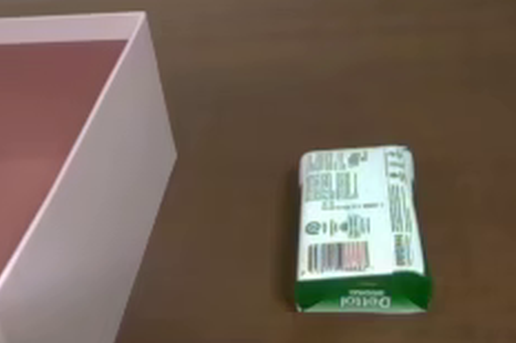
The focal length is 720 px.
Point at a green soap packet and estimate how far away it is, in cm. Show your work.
Position in the image: (359, 275)
Opposite edges: (300, 230), (417, 230)
Span in the image = 417 - 300 = 117 px
Actual span ~ 5.1 cm
Distance from the camera = focal length * actual span / span in the image = 720 * 5.1 / 117 = 31.4 cm
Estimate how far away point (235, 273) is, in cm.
33.3
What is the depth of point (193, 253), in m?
0.347
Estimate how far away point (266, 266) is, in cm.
33.6
